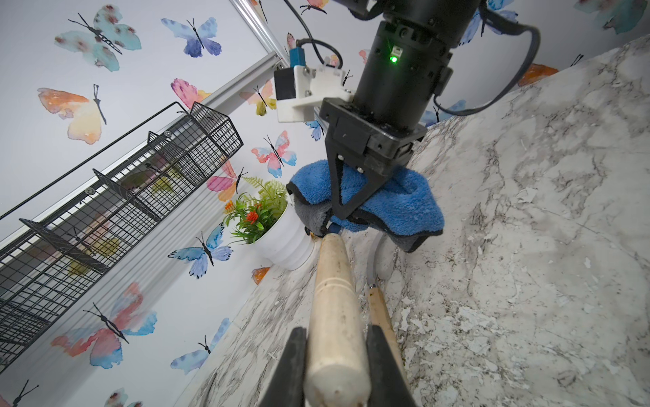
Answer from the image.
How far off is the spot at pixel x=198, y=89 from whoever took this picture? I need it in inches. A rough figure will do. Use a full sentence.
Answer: From the viewpoint of this photo, the spot at pixel x=198, y=89 is 23 in away.
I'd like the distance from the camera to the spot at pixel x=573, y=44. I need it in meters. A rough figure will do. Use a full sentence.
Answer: The spot at pixel x=573, y=44 appears at a camera distance of 0.42 m.
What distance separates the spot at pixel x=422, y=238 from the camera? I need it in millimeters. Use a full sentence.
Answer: The estimated depth of the spot at pixel x=422, y=238 from the camera is 202 mm.
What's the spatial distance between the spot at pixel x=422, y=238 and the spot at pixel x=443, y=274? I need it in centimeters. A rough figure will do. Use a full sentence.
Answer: The direct distance between the spot at pixel x=422, y=238 and the spot at pixel x=443, y=274 works out to 11 cm.
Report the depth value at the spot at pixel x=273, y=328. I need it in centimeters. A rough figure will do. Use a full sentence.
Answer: From the viewpoint of this photo, the spot at pixel x=273, y=328 is 43 cm away.
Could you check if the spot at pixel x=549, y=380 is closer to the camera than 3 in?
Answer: no
